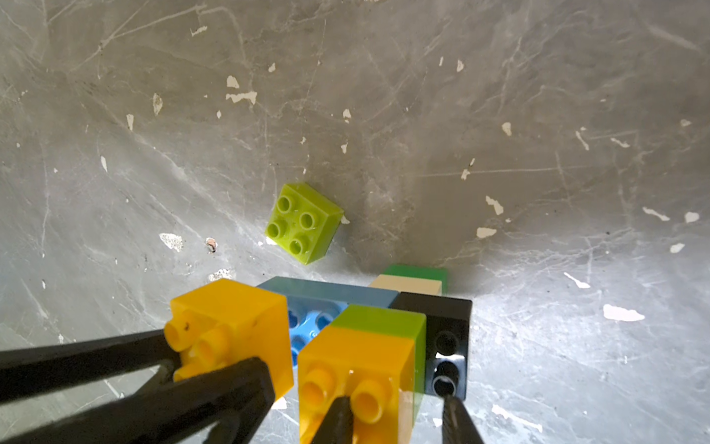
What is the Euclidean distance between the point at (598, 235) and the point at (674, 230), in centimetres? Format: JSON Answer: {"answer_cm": 2.9}
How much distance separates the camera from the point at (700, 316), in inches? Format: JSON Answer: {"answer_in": 5.1}
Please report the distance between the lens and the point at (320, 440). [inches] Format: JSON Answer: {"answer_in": 3.0}
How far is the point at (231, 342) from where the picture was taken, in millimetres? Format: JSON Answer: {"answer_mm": 104}
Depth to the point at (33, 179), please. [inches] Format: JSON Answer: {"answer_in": 11.7}
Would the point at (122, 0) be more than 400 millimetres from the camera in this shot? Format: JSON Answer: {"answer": false}
